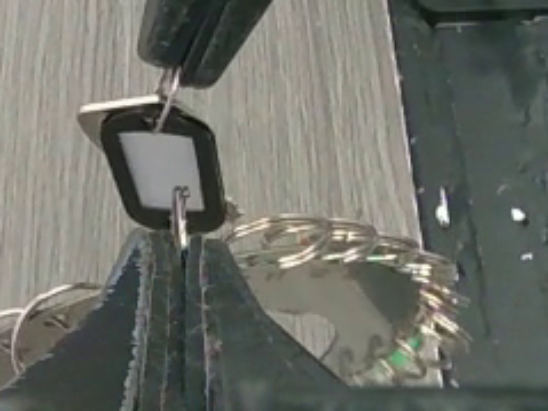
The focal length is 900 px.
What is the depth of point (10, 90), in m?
0.38
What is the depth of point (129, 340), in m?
0.10
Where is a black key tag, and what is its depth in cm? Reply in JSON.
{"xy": [157, 161], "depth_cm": 16.8}
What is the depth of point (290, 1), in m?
0.40
